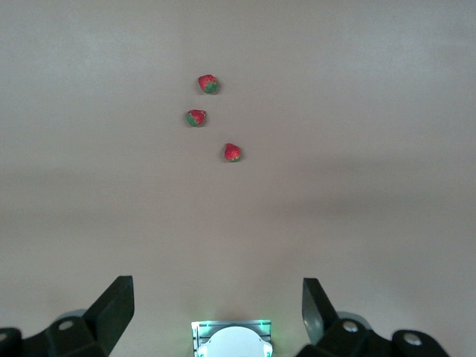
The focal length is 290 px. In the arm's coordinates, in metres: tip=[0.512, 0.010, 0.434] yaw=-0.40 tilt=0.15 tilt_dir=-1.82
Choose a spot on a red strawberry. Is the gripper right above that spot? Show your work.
Red strawberry: at (195, 117)
Spot straight below the gripper: (227, 154)
Gap right in the image ≈ -0.058 m
Gap up in the image ≈ 0.073 m
Image right, in the arm's axes = (cos(yaw), sin(yaw)) = (cos(-0.40), sin(-0.40)) = (0.921, -0.389)
Image up, in the arm's axes = (-sin(yaw), cos(yaw)) = (0.389, 0.921)
Move = gap right × image right + gap up × image up = -0.058 × (0.921, -0.389) + 0.073 × (0.389, 0.921) = (-0.025, 0.090) m
New position = tip + move = (0.512, 0.010) + (-0.025, 0.090) = (0.487, 0.100) m
Distance to move = √((-0.025)² + 0.090²) = 0.093 m
Lined up (within 0.02 m)? 0.093 ≥ 0.02, so no
